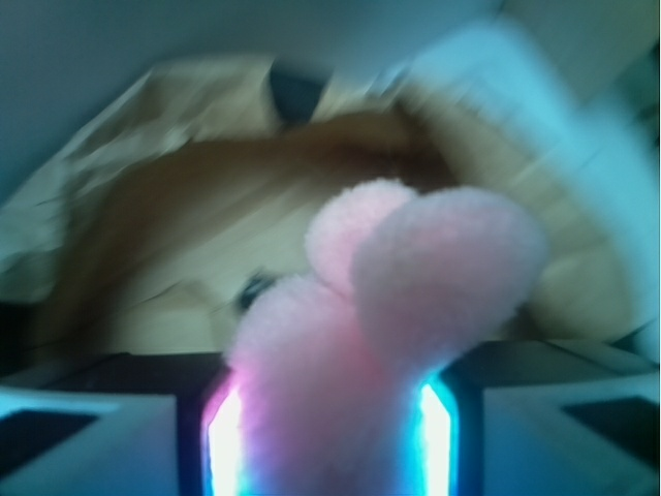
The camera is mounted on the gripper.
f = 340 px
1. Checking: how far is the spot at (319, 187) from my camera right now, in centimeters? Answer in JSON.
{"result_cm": 18.1}
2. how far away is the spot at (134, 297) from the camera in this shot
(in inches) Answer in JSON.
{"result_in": 6.9}
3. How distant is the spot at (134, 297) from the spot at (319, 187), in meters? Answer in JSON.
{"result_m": 0.113}
